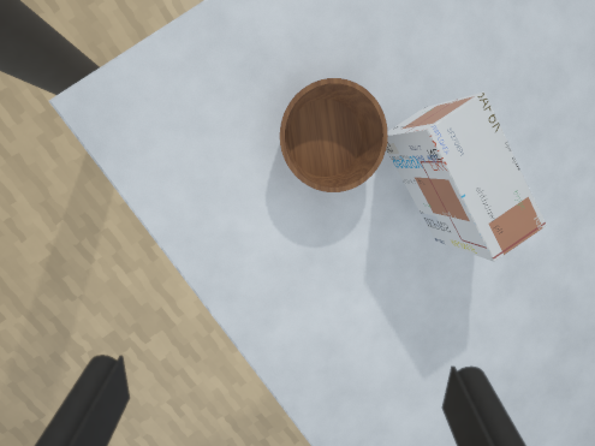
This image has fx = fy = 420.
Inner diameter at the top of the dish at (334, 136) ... 8.2 cm
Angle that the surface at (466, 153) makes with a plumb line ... 90°
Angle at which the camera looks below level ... 76°
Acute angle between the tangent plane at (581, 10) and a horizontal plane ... 0°
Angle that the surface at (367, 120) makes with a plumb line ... 16°
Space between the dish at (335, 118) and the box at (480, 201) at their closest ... 0.6 cm
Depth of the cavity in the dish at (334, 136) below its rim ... 3.0 cm
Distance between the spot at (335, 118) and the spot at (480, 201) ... 13.7 cm
